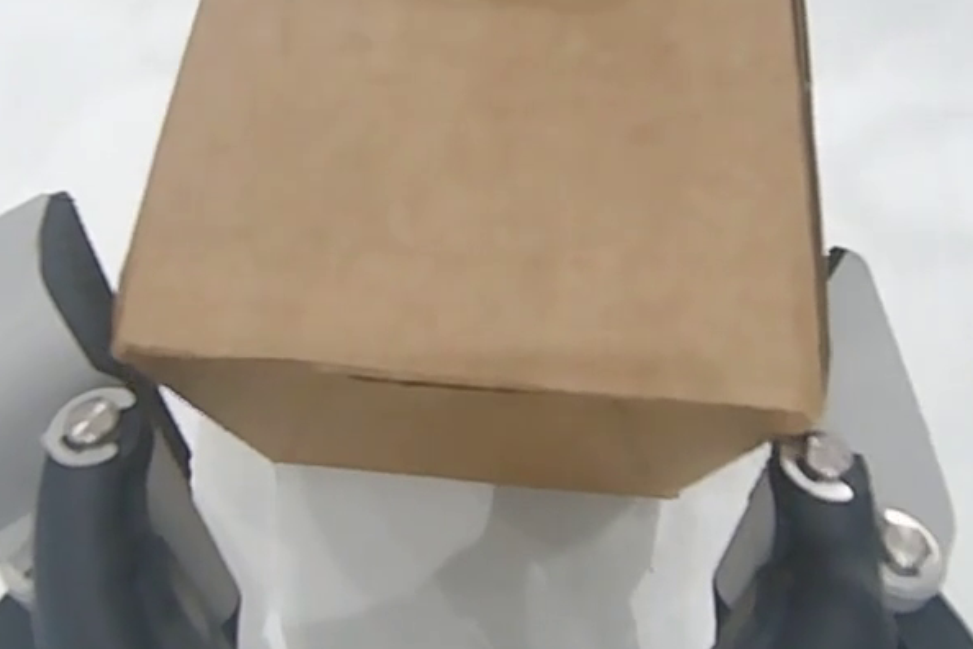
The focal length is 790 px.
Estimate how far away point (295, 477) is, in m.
0.16
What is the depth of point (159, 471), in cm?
8.6
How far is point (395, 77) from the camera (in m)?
0.10
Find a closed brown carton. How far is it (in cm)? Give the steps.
Position in the image: (487, 149)
Edges: (152, 159), (818, 189)
Apparent size = √((818 − 152)² + (189 − 159)²) = 667 px
Real size ≈ 8.0 cm
Depth = focal length × real size ÷ apparent size = 790 × 8.0 ÷ 667 = 9.5 cm
